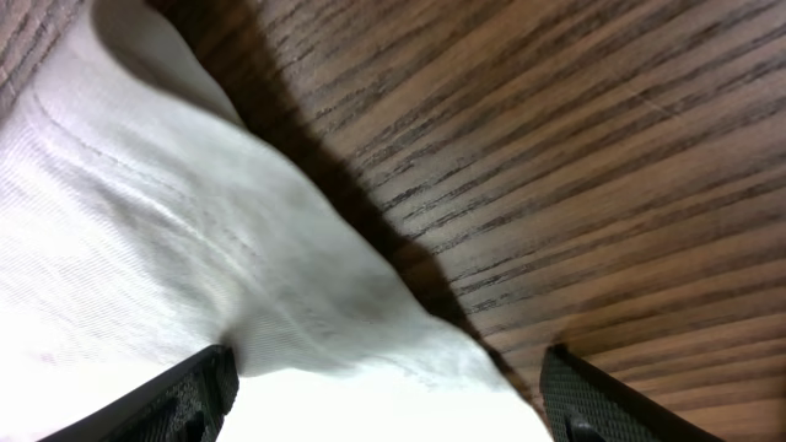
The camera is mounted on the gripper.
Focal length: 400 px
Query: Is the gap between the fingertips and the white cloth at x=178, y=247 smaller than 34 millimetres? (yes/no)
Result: no
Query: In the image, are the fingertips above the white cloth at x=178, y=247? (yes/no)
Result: no
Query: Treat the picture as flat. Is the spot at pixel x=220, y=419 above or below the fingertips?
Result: below
